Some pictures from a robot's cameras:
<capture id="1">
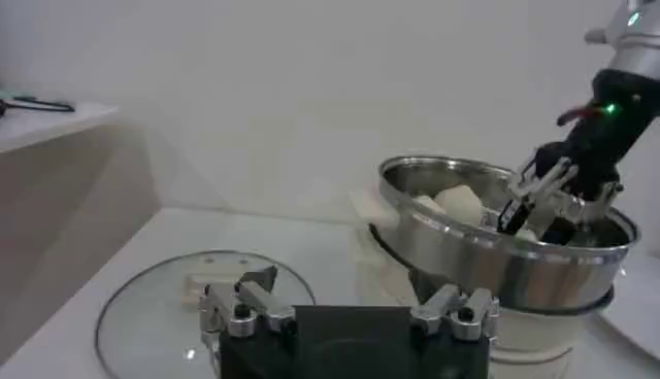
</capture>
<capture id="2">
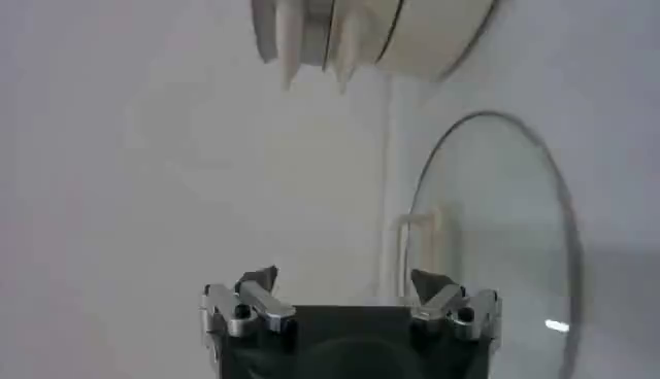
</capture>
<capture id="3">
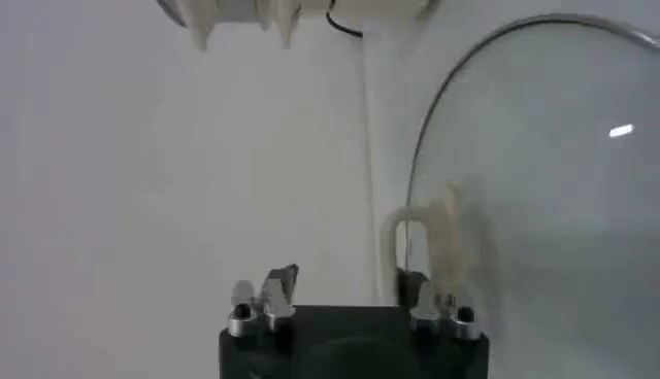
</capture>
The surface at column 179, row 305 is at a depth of 47.8 centimetres.
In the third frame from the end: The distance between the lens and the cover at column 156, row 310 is 46.1 centimetres.
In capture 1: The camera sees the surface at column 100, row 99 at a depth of 66.8 centimetres.
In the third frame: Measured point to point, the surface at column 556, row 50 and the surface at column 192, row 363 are 53.0 centimetres apart.
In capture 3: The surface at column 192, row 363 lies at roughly 47.2 centimetres from the camera.
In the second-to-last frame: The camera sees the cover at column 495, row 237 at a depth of 28.2 centimetres.
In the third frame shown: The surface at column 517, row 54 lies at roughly 18.7 centimetres from the camera.
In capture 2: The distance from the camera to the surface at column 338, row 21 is 30.2 centimetres.
